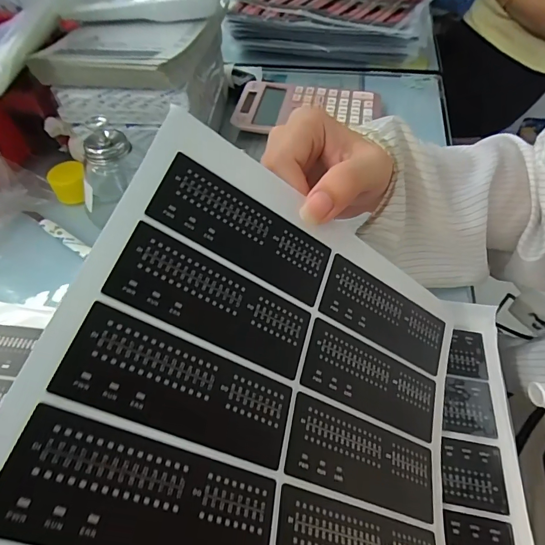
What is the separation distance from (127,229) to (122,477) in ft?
0.302

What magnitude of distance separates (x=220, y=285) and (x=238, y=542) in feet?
0.323

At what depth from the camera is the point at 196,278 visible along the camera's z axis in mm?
169

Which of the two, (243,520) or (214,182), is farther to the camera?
(214,182)

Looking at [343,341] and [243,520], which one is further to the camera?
[343,341]

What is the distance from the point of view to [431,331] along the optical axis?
238 millimetres

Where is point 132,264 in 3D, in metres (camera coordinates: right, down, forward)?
(-0.057, -0.003, 0.157)

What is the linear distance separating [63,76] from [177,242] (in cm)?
28.0

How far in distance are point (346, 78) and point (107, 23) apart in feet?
1.052

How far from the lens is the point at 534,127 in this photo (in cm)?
121.7

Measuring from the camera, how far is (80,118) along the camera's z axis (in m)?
0.376

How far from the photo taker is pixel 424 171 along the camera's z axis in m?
0.261

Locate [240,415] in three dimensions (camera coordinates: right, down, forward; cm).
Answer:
(-1.3, 5.9, 16.0)

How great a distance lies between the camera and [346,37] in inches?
20.62

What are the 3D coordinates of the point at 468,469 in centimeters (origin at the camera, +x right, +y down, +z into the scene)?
(11.4, 11.5, 22.4)

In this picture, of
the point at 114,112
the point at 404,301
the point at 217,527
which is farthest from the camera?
the point at 114,112

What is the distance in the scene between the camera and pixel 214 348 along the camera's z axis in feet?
0.540

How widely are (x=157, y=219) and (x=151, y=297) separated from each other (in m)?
0.035

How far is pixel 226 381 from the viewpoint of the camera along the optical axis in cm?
16.2

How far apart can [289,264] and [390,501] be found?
0.124m

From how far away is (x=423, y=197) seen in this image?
272 mm

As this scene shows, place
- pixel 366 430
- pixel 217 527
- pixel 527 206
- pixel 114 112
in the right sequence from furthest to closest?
pixel 114 112, pixel 527 206, pixel 366 430, pixel 217 527

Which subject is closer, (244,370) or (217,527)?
(217,527)
